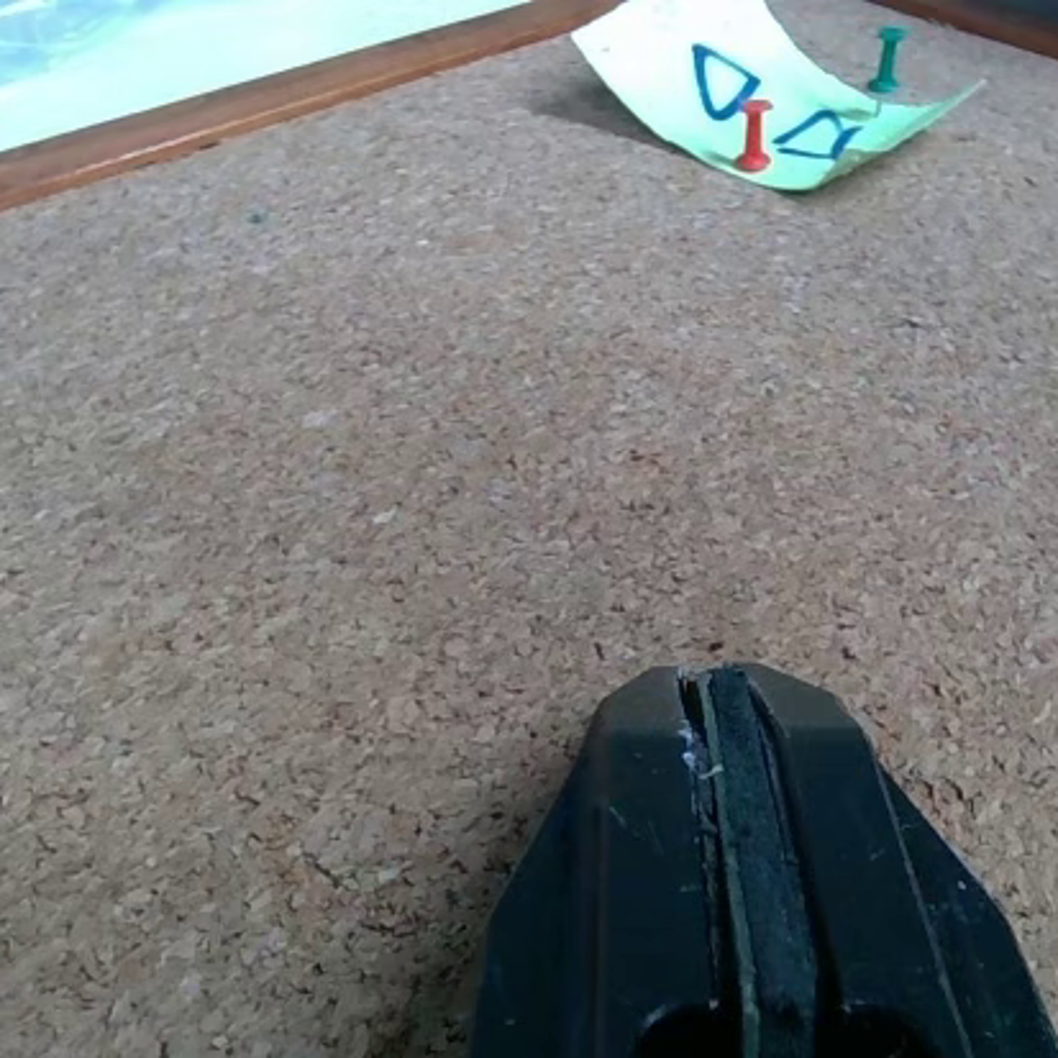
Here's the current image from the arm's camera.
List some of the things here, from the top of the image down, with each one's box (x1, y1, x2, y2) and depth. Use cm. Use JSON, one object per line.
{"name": "green paper note", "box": [574, 0, 979, 192], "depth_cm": 22.1}
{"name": "red push pin", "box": [735, 100, 771, 174], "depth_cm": 20.5}

